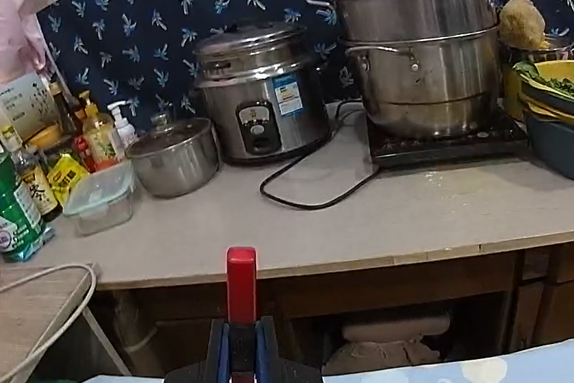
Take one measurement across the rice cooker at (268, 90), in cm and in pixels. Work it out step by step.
Actual span ≈ 22.9 cm
Edges: (205, 103), (318, 81)
Span in the image = √((318 − 205)² + (103 − 81)²) = 115 px
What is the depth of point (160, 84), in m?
1.13
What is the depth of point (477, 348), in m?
0.90
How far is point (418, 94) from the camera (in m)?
0.61
